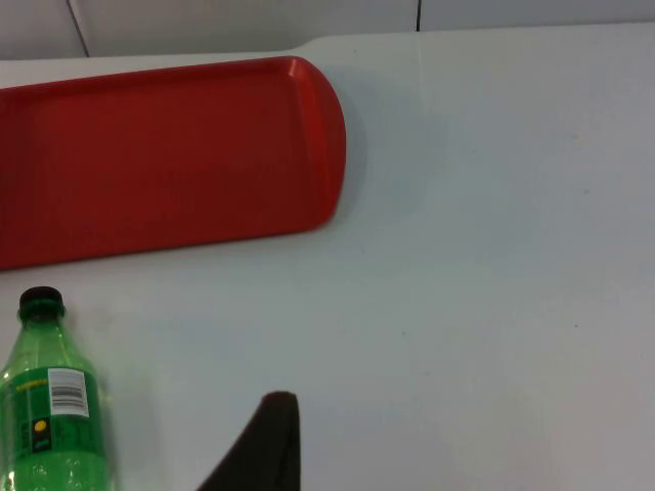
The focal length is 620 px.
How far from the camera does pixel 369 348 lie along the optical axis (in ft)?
1.48

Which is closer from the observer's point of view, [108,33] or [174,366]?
[174,366]

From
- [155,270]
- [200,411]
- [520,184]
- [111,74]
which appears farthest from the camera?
[111,74]

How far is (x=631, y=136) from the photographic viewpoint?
58.7 centimetres

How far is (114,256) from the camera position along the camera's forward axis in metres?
0.52

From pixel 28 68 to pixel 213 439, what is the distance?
1.748ft

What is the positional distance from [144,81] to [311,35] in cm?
20.0

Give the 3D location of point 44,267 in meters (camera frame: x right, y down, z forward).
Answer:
(-0.233, 0.003, 0.520)

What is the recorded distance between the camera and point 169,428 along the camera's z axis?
421 mm

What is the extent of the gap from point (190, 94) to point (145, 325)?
0.29m

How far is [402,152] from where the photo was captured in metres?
0.59

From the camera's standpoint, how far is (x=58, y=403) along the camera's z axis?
37.5 cm

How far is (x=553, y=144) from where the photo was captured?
58.6 centimetres

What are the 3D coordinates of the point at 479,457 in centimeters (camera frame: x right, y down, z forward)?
(9.6, 12.3, 39.6)

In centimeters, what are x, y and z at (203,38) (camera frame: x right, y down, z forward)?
(-14.5, -26.5, 73.9)

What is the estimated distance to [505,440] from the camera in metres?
0.40

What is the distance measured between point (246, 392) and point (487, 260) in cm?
21.7

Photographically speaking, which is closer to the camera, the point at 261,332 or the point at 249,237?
the point at 261,332

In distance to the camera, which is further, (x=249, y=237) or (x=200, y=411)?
(x=249, y=237)

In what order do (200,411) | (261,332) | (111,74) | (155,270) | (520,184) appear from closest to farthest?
(200,411), (261,332), (155,270), (520,184), (111,74)

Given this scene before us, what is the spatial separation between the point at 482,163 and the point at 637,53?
252 millimetres

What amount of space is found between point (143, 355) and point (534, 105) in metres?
0.44

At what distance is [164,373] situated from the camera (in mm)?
448
